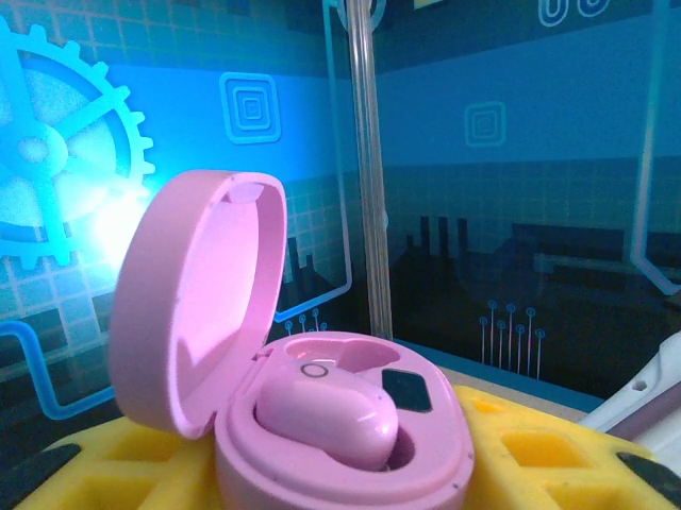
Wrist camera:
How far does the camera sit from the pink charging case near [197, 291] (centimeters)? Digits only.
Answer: 6.9
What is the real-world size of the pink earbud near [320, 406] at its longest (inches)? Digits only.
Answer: 0.8
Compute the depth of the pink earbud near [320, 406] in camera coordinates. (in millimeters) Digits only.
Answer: 59
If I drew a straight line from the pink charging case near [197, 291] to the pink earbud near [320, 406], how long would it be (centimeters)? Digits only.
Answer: 2.8
